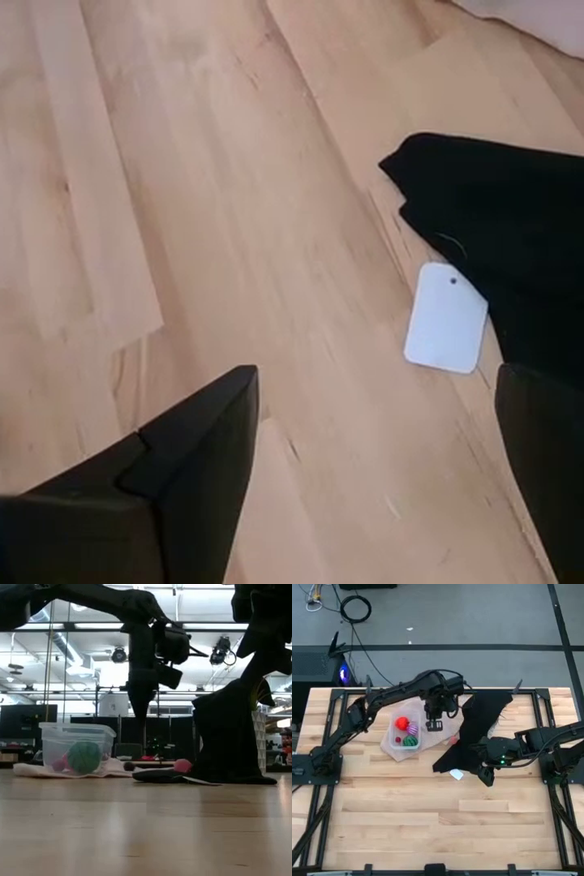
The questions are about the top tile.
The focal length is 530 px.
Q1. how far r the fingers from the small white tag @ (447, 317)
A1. 15.9 cm away.

